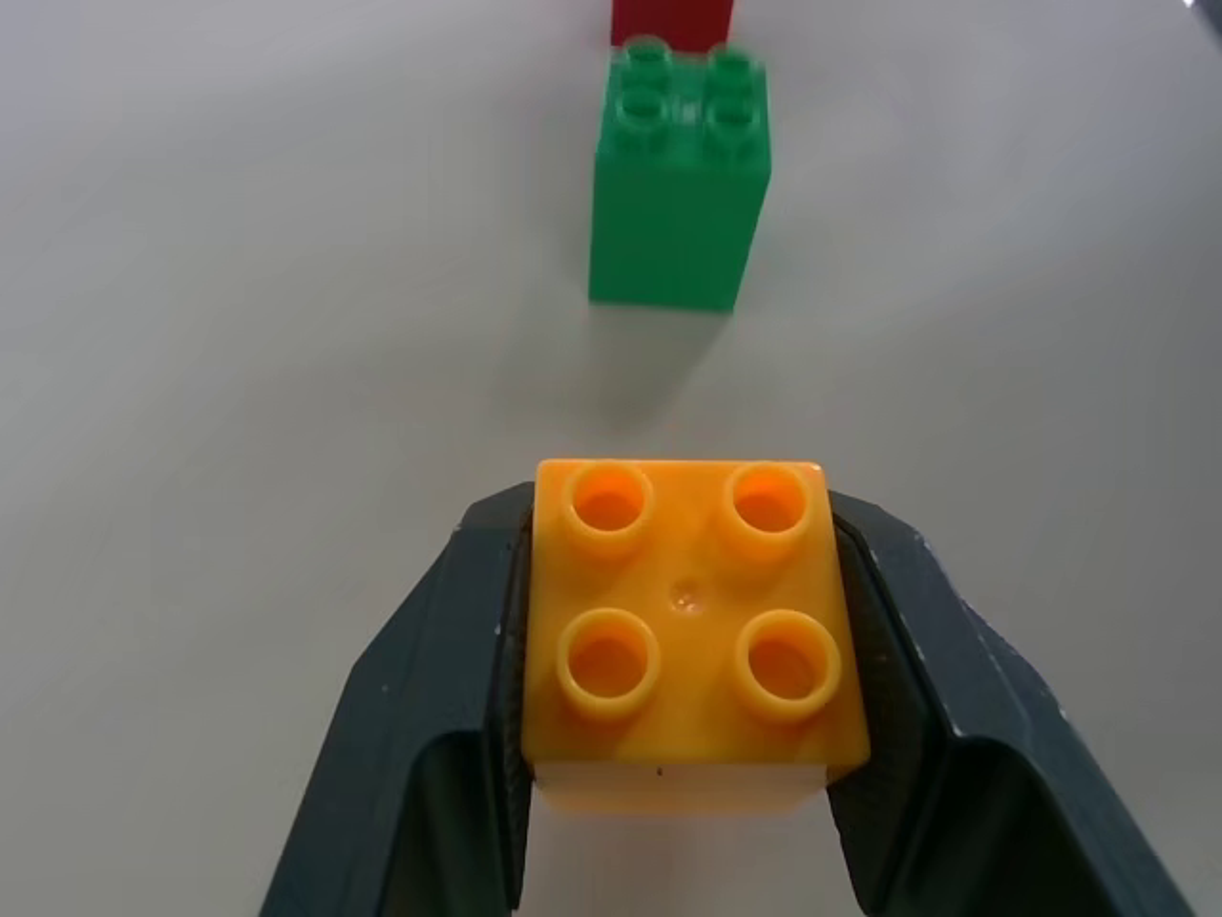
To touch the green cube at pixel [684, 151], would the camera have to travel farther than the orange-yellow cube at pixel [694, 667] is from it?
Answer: Yes
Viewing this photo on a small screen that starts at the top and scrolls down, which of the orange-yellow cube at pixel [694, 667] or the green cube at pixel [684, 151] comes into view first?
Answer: The green cube
